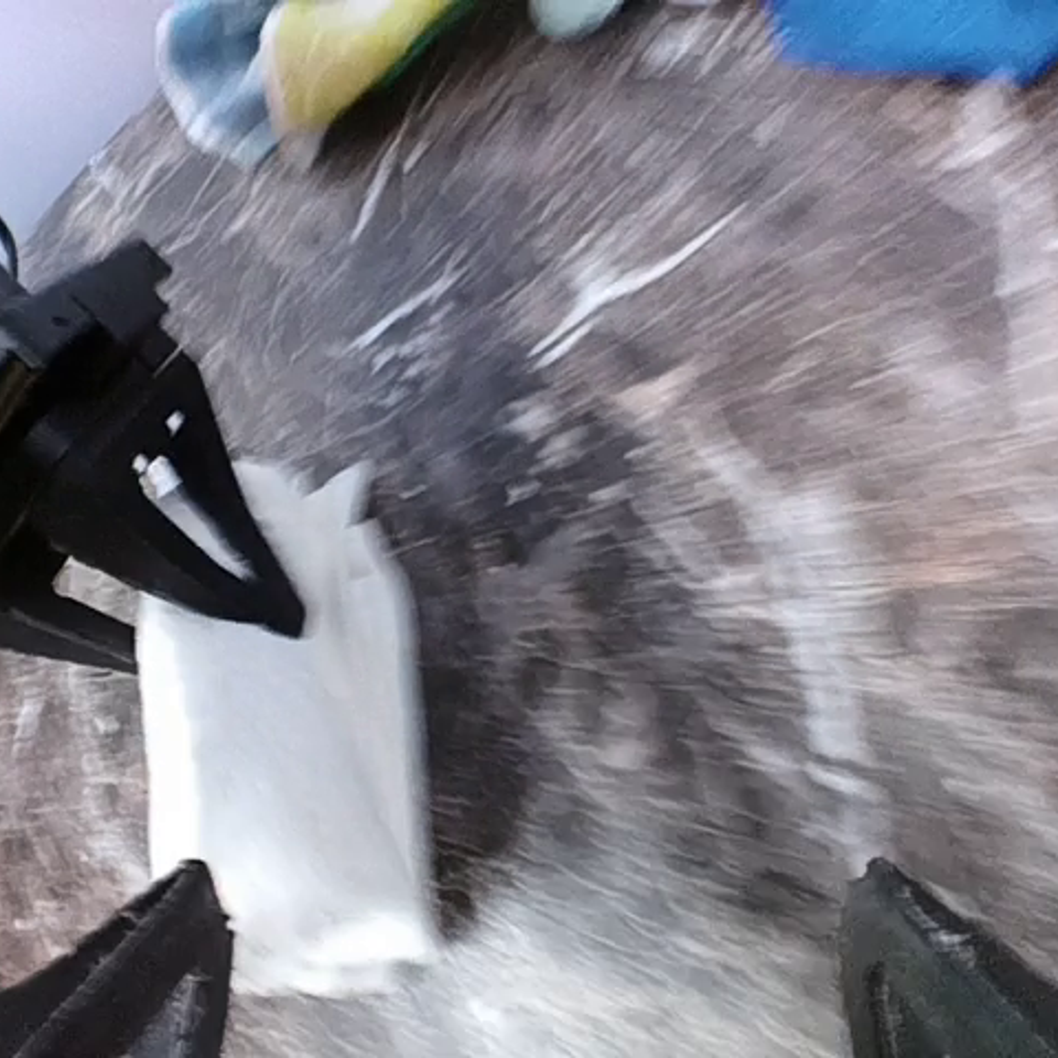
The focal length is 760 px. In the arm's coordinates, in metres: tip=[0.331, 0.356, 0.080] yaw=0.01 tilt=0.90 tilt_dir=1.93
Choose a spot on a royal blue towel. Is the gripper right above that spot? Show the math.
Royal blue towel: pixel (929, 38)
Going straight down, the gripper lands at: (661, 876)
Error right in the picture ≈ 0.106 m
Error up in the picture ≈ 0.205 m
Picture right, in the arm's axes = (cos(yaw), sin(yaw)) = (cos(0.01), sin(0.01)) = (1.000, 0.010)
Picture up, in the arm's axes = (-sin(yaw), cos(yaw)) = (-0.010, 1.000)
Move = error right × picture right + error up × picture up = 0.106 × (1.000, 0.010) + 0.205 × (-0.010, 1.000) = (0.104, 0.206) m
Goal = tip + move = (0.331, 0.356) + (0.104, 0.206) = (0.435, 0.562) m
Distance to move = √(0.104² + 0.206²) = 0.231 m
Lined up (within 0.02 m)? 0.231 ≥ 0.02, so no
